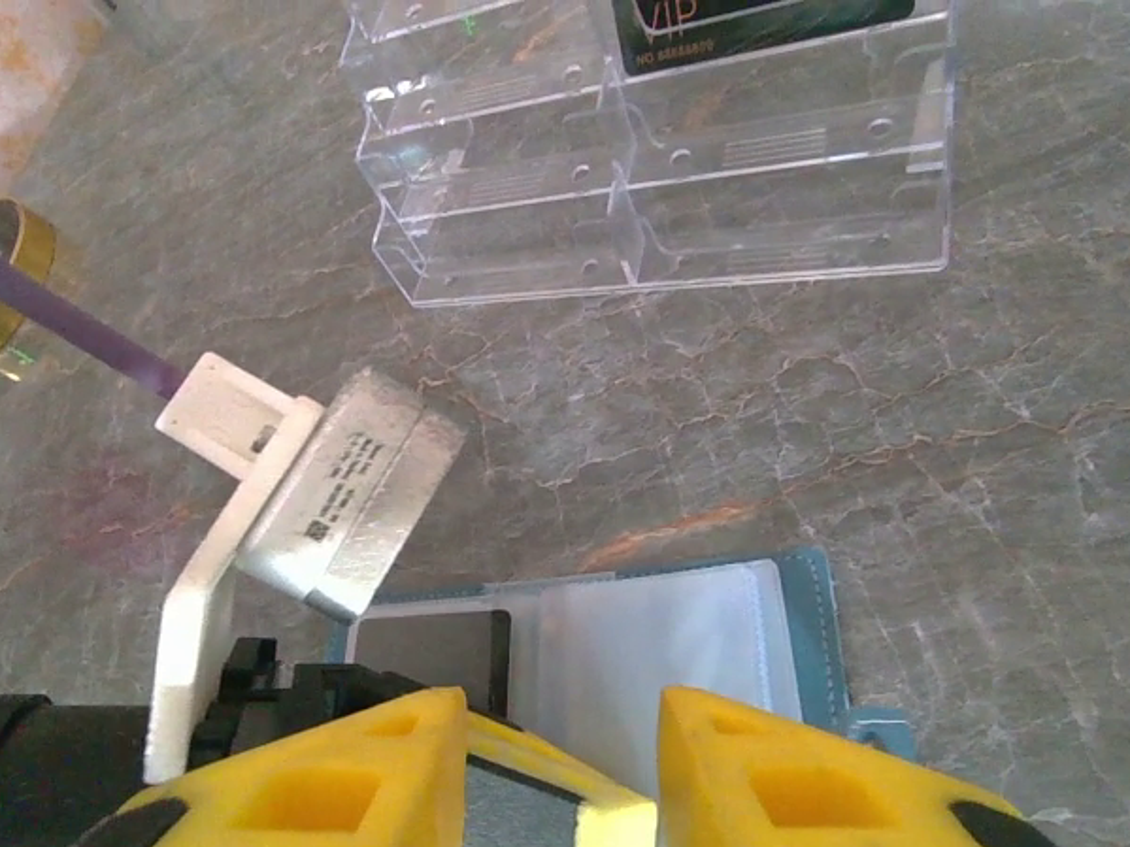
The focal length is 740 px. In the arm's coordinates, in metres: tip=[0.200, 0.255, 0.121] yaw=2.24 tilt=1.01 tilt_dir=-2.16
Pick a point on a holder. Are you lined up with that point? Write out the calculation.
Holder: pixel (678, 632)
Spot straight below the gripper: (756, 777)
Error right in the image ≈ -0.016 m
Error up in the image ≈ 0.036 m
Image right, in the arm's axes = (cos(yaw), sin(yaw)) = (cos(2.24), sin(2.24)) = (-0.620, 0.784)
Image up, in the arm's axes = (-sin(yaw), cos(yaw)) = (-0.784, -0.620)
Move = error right * image right + error up * image up = -0.016 * (-0.620, 0.784) + 0.036 * (-0.784, -0.620) = (-0.018, -0.035) m
New position = tip + move = (0.200, 0.255) + (-0.018, -0.035) = (0.182, 0.220) m
Distance to move = sqrt((-0.018)^2 + (-0.035)^2) = 0.039 m
Lined up (within 0.02 m)? 0.039 >= 0.02, so no
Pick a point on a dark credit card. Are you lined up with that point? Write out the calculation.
Dark credit card: pixel (432, 653)
Spot straight below the gripper: (756, 777)
Error right in the image ≈ -0.091 m
Error up in the image ≈ 0.036 m
Image right, in the arm's axes = (cos(yaw), sin(yaw)) = (cos(2.24), sin(2.24)) = (-0.620, 0.784)
Image up, in the arm's axes = (-sin(yaw), cos(yaw)) = (-0.784, -0.620)
Move = error right * image right + error up * image up = -0.091 * (-0.620, 0.784) + 0.036 * (-0.784, -0.620) = (0.028, -0.094) m
New position = tip + move = (0.200, 0.255) + (0.028, -0.094) = (0.228, 0.161) m
Distance to move = sqrt(0.028^2 + (-0.094)^2) = 0.098 m
Lined up (within 0.02 m)? 0.098 >= 0.02, so no
